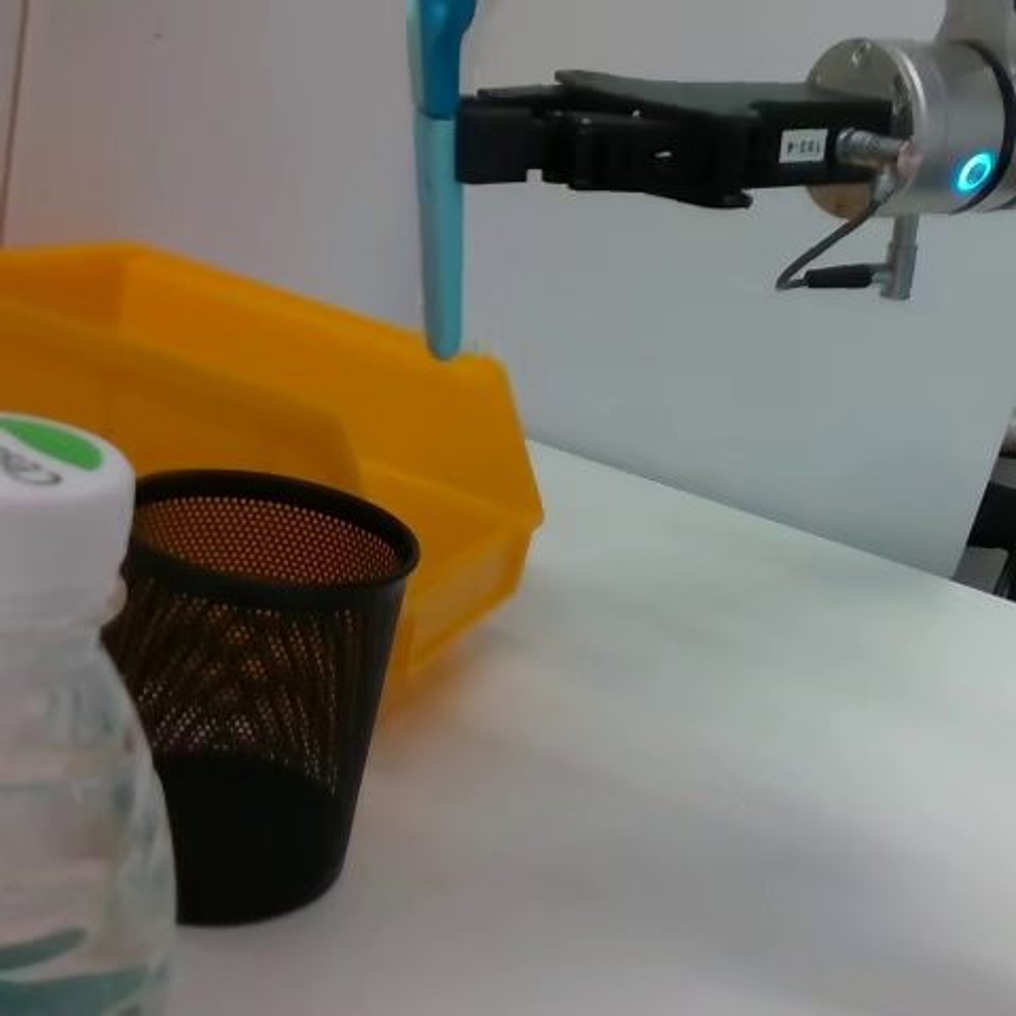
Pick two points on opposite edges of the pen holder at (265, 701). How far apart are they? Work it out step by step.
Physical size ~ 13.0 cm
Edge pixels: (190, 923), (287, 478)
Apparent size = sqrt((287 - 190)**2 + (923 - 478)**2) = 455 px
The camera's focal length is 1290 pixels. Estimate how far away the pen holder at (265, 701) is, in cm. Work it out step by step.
Depth = focal length * physical size / apparent size = 1290 * 13.0 / 455 = 36.9 cm
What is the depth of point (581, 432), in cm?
90.8
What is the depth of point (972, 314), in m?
0.82
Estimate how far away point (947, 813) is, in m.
0.53
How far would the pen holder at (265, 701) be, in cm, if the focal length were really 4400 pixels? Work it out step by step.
Depth = focal length * physical size / apparent size = 4400 * 13.0 / 455 = 125.7 cm
